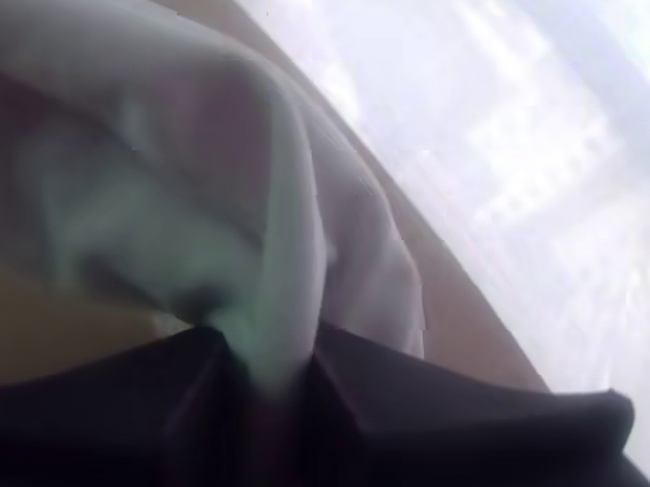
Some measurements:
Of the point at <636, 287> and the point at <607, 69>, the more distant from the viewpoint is the point at <636, 287>.
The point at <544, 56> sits 18.7 in from the camera.
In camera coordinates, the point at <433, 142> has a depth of 21.4 in.
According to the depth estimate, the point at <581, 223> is 20.8 in from the camera.
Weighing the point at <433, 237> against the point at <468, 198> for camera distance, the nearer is the point at <433, 237>.
